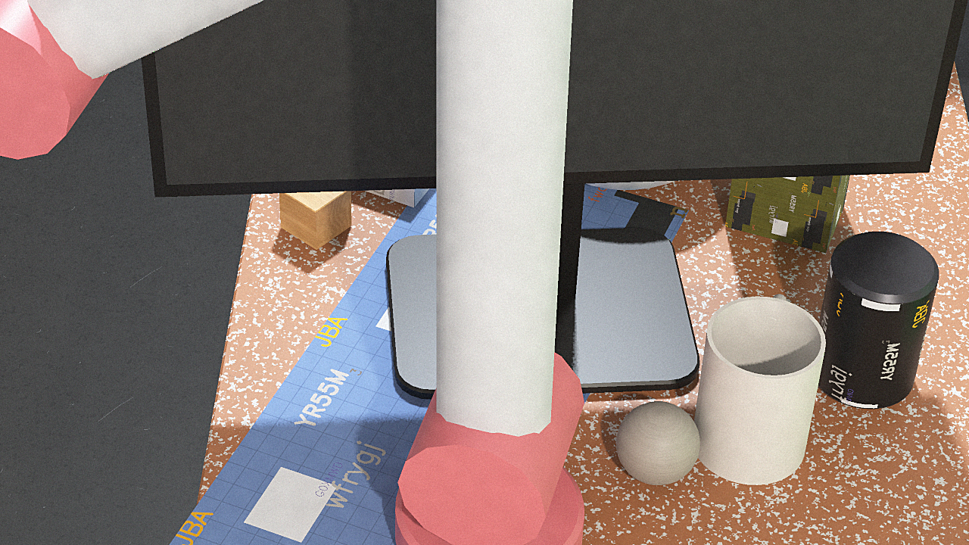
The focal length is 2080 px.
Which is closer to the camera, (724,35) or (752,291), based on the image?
(724,35)

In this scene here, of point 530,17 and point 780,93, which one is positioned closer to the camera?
point 530,17

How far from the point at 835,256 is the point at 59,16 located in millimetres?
576

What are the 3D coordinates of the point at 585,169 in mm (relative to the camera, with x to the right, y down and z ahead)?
(70, -71, 1443)

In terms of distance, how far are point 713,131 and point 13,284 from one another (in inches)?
64.53

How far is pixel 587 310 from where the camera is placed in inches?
60.20

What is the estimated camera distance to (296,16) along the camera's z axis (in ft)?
4.384

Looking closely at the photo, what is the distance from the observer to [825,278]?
157.8 centimetres

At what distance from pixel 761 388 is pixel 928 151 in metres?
0.231

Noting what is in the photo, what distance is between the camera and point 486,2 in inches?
41.38

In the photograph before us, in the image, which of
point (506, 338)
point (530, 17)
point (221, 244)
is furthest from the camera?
point (221, 244)

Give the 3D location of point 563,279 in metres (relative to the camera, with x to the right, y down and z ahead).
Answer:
(0.058, 0.005, 1.525)

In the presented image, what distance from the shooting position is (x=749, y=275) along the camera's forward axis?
1578 mm

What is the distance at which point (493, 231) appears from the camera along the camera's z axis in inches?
45.28

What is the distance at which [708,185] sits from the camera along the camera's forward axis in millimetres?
1657

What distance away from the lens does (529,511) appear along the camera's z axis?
1270 millimetres

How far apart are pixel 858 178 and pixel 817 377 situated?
334 mm
